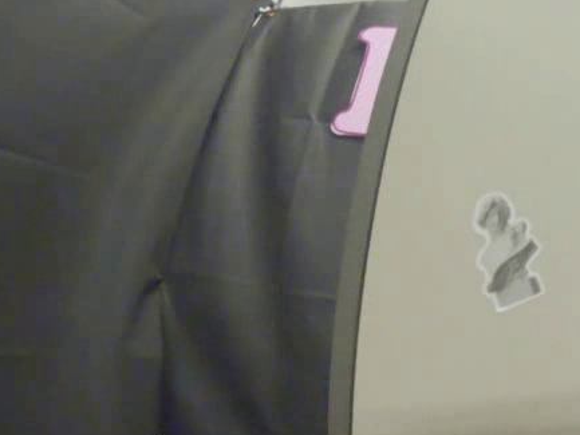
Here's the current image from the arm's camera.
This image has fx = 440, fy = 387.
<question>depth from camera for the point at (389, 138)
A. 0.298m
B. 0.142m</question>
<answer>A. 0.298m</answer>
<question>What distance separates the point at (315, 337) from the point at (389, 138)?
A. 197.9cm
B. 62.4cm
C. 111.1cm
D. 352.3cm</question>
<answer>B. 62.4cm</answer>
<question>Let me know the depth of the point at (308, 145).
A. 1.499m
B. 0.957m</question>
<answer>B. 0.957m</answer>
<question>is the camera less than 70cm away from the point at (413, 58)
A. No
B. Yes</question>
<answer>B. Yes</answer>
